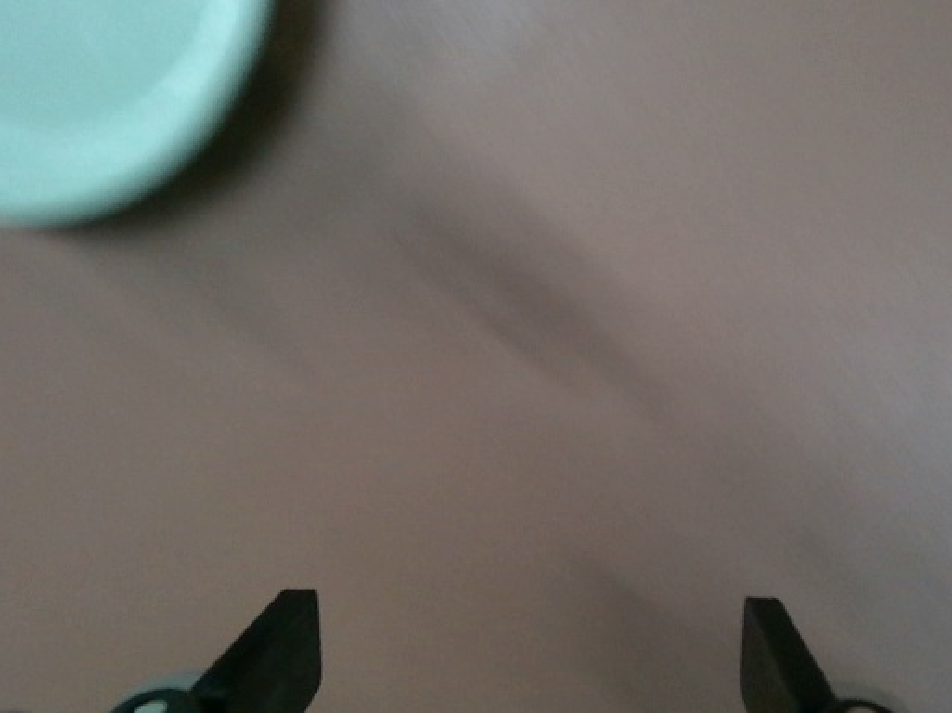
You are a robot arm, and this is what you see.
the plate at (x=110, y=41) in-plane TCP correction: left: 0.15 m; up: 0.16 m
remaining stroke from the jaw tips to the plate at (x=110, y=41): 0.09 m
